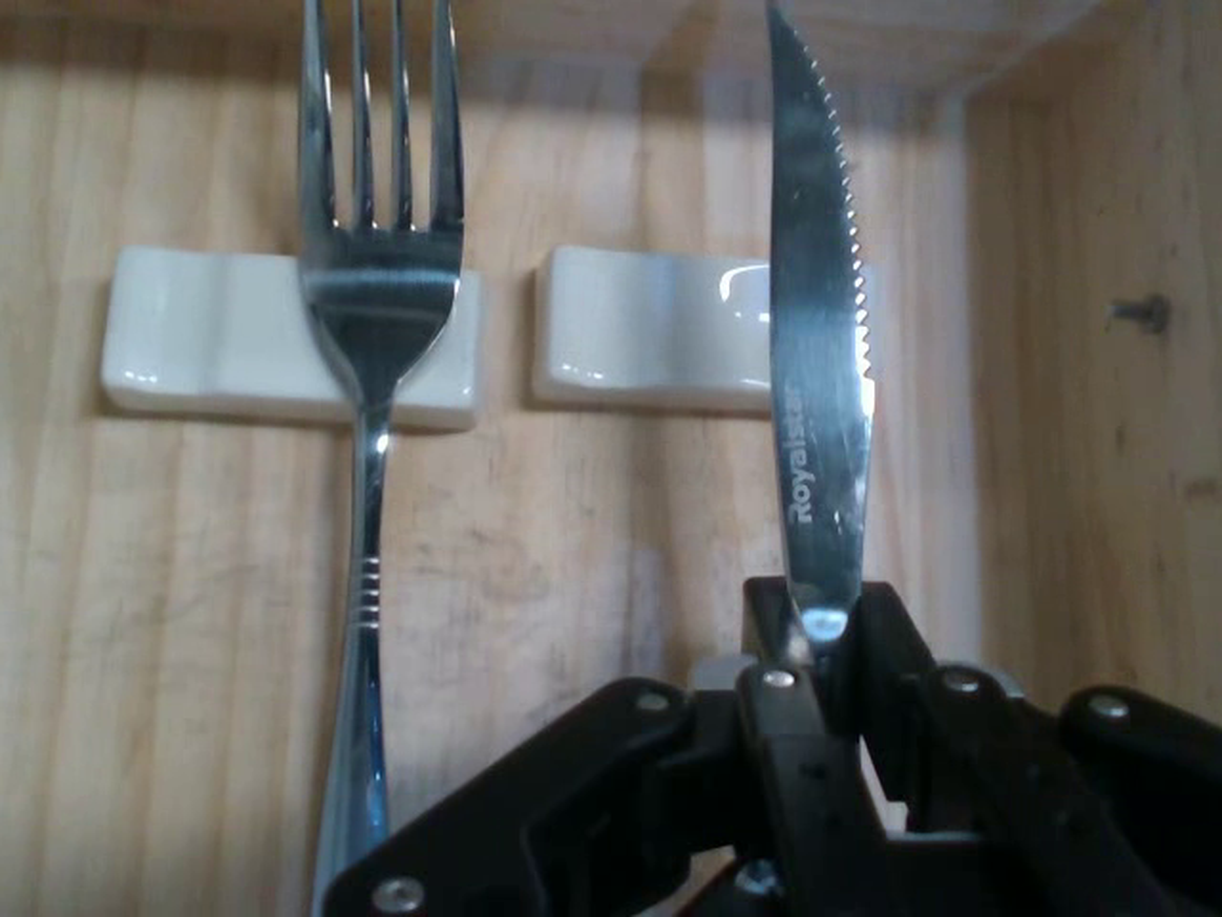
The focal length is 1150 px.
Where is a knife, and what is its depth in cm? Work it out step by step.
Pixel: (821, 352)
Endpoints: (772, 338), (865, 336)
Span in pixels = sqrt((865 - 772)^2 + (338 - 336)^2) = 93 px
Real span: about 1.4 cm
Depth = focal length * real span / span in pixels = 1150 * 1.4 / 93 = 17.3 cm
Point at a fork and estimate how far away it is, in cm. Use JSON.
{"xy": [379, 285], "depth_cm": 23.7}
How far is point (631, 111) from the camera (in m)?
0.28
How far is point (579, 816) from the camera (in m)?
0.12
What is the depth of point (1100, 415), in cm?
25.7
